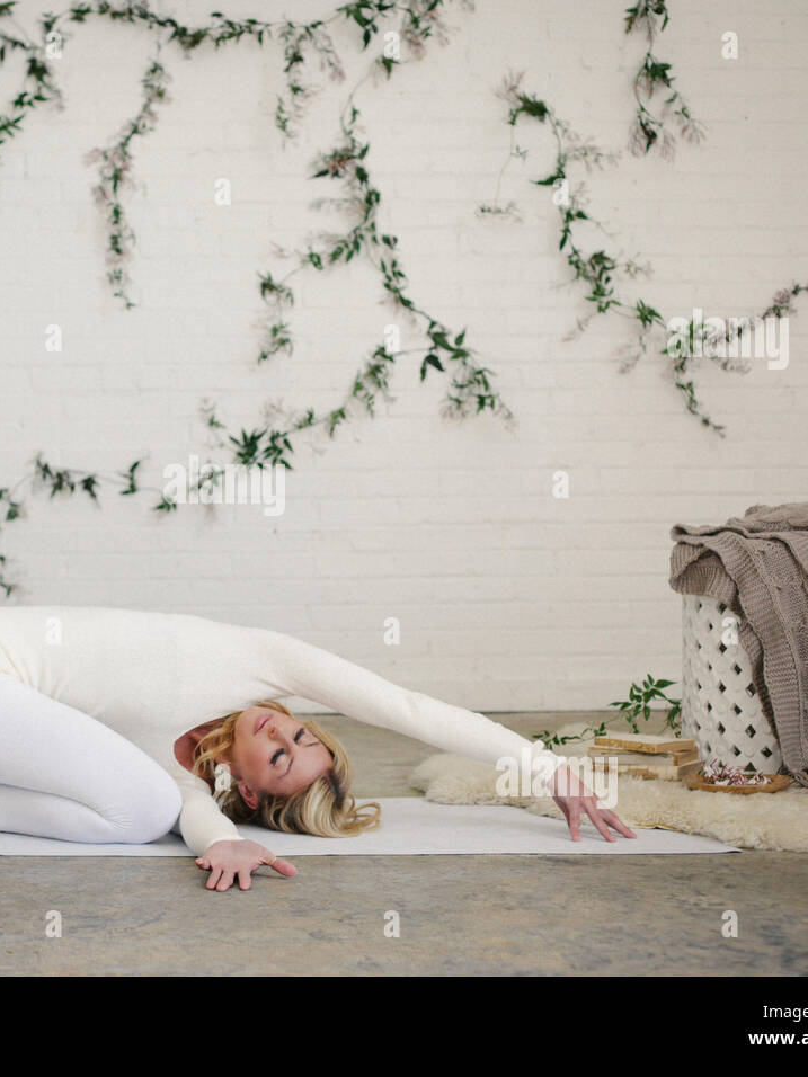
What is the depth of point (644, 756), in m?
3.055
